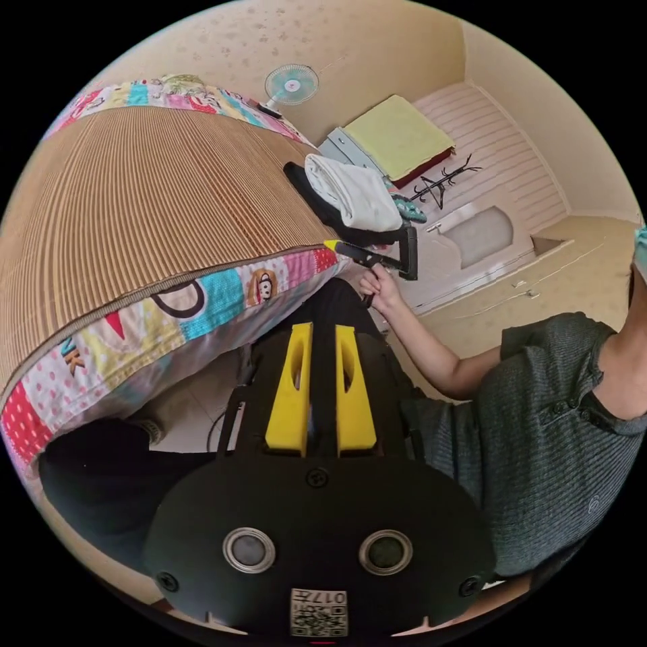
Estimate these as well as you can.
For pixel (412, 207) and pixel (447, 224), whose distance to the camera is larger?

pixel (447, 224)

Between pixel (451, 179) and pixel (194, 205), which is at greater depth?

pixel (451, 179)

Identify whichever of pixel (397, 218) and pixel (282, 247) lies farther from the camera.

pixel (397, 218)

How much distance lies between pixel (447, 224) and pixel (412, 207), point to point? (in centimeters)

216.7

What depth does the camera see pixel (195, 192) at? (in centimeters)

26.9

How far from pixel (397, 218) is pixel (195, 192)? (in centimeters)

72.6

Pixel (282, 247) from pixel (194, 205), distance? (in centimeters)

21.2

